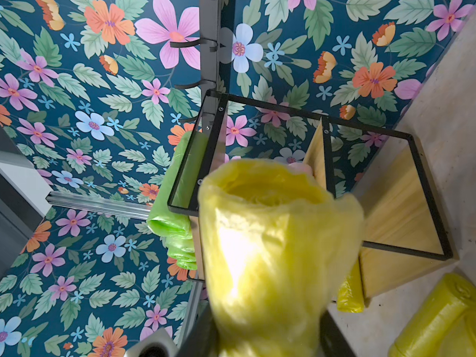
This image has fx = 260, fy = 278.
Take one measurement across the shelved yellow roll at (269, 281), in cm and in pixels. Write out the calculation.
Real size: about 4.1 cm
Opposite edges: (207, 281), (342, 281)
Size in pixels = 342 - 207 = 135 px
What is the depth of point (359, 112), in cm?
56.2
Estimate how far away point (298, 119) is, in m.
0.59
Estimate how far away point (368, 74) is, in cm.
50.0
